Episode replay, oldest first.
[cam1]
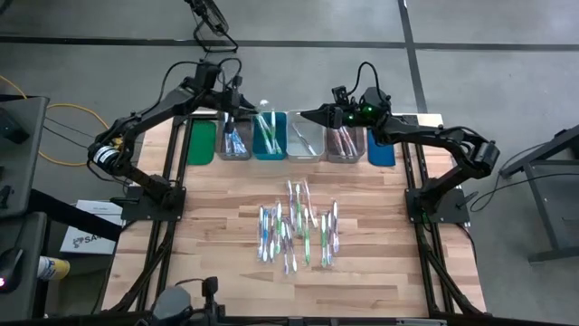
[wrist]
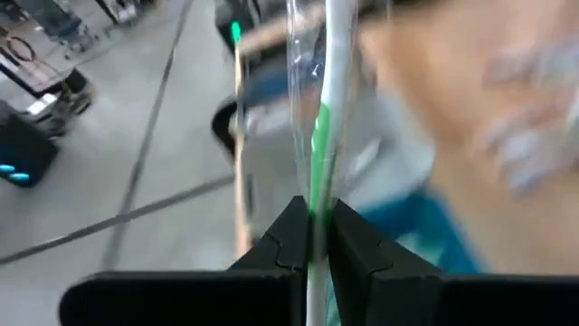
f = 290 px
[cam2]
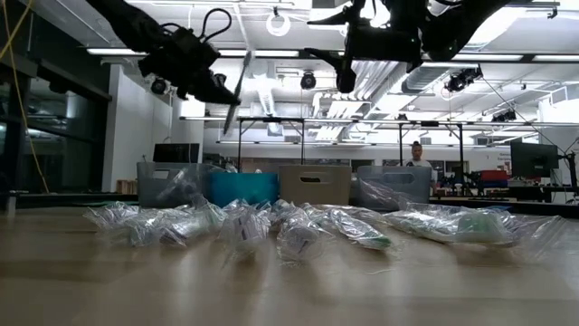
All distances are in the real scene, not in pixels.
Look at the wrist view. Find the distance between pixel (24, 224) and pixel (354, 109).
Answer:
roughly 3.05 m
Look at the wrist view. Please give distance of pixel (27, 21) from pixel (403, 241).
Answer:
roughly 6.23 m
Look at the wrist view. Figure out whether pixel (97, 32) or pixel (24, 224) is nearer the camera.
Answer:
pixel (24, 224)
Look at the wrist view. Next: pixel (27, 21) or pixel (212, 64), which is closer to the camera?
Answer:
pixel (212, 64)
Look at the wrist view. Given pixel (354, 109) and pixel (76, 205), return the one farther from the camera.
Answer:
pixel (76, 205)
